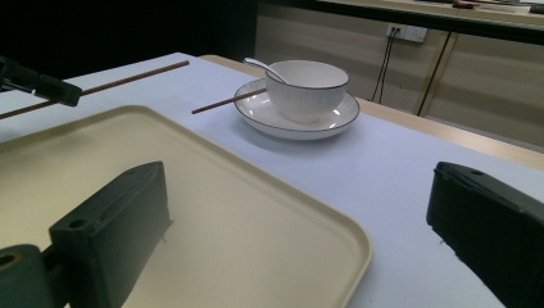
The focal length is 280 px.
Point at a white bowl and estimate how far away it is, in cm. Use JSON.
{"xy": [307, 99], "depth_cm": 34.6}
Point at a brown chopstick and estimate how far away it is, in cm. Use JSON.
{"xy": [240, 96], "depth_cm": 41.0}
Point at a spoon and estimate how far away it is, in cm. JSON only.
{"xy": [252, 62], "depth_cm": 38.1}
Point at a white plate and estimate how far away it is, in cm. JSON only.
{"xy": [344, 116], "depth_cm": 39.5}
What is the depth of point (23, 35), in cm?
76.7
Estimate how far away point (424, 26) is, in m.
1.129
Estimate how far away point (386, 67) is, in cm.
159.2
